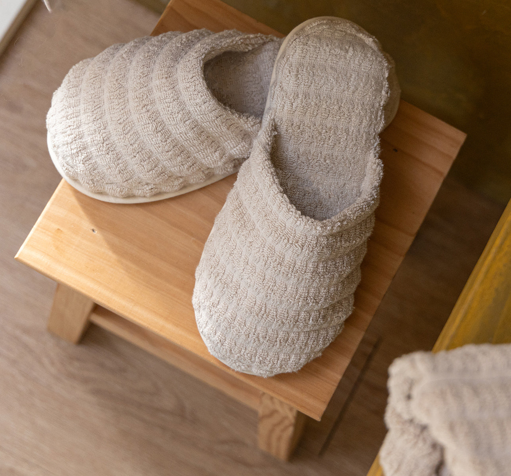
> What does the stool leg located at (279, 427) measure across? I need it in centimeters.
4.4 cm.
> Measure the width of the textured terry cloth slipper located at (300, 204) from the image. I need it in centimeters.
10.7 cm.
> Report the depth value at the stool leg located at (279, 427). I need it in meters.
0.729 m.
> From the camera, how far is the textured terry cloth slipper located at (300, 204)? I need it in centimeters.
59.2 cm.
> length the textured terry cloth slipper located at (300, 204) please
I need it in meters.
0.275 m.
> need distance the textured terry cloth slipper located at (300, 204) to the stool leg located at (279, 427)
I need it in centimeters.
24.5 cm.
